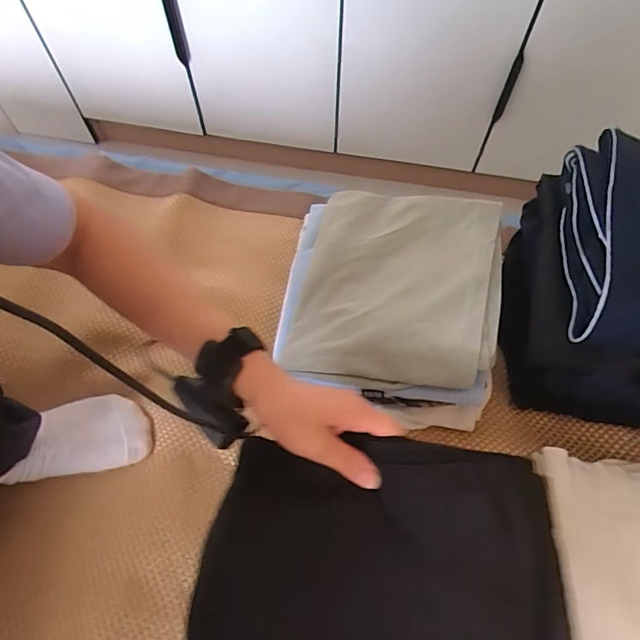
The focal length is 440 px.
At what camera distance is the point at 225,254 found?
0.598 m

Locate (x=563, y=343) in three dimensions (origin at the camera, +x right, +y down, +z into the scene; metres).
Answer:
(0.228, 0.022, 0.409)

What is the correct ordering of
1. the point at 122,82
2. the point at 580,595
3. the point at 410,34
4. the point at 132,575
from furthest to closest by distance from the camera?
the point at 122,82
the point at 410,34
the point at 132,575
the point at 580,595

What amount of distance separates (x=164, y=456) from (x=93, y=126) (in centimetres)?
131.2

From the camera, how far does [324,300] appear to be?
0.502 m

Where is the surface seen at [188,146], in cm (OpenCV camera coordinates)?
(-39.9, -52.5, 132.4)

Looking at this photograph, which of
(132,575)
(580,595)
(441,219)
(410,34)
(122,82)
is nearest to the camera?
(580,595)

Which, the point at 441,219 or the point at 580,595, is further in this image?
the point at 441,219

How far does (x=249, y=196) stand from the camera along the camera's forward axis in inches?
25.72

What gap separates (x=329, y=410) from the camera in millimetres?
323

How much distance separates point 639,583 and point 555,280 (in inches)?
10.93

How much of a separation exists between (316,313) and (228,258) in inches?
6.87

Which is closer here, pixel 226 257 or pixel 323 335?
pixel 323 335

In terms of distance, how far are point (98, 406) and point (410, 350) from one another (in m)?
0.364

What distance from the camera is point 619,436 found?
472 millimetres

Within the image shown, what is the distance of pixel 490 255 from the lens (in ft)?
1.583

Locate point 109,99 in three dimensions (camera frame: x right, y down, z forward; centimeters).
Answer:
(-65.1, -68.1, 135.1)

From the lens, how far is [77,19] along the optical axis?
1213 millimetres

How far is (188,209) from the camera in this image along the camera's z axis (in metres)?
0.637

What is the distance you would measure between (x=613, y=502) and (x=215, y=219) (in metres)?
0.577

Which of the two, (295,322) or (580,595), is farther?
(295,322)

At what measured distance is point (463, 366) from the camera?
41.6 centimetres

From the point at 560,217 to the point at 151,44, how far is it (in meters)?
1.258
